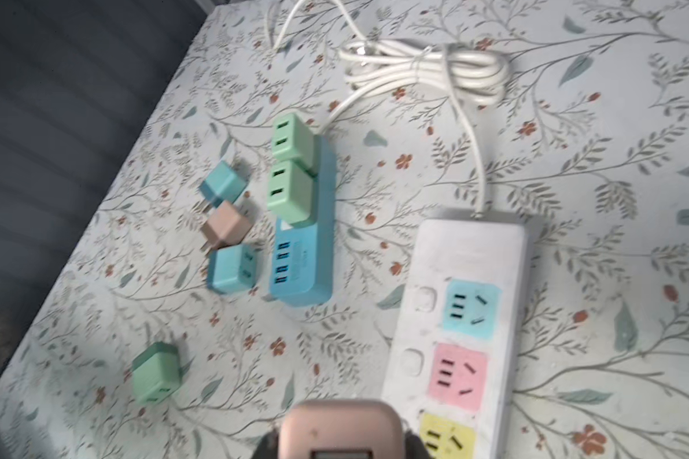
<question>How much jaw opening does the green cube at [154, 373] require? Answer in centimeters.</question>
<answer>5.0</answer>
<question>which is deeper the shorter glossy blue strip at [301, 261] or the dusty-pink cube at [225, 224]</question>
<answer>dusty-pink cube</answer>
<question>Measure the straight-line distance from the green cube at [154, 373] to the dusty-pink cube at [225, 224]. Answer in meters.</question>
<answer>0.156</answer>
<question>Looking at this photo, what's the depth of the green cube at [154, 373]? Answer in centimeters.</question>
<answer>38.8</answer>
